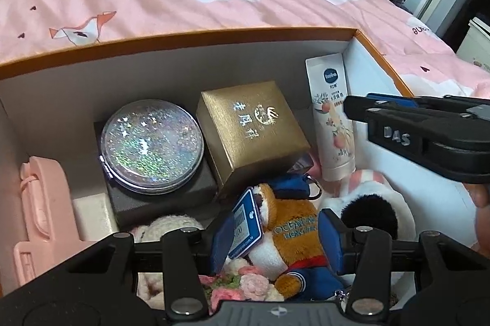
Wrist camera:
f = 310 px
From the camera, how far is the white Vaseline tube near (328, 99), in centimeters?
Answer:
26.8cm
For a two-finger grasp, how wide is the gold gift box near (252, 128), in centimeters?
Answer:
6.3cm
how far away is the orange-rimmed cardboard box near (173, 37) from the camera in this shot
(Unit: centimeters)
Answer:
18.1cm
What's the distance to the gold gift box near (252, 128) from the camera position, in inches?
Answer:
7.7in
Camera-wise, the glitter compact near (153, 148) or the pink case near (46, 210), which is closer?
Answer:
the pink case
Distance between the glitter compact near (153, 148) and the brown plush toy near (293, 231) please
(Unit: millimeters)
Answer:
106mm
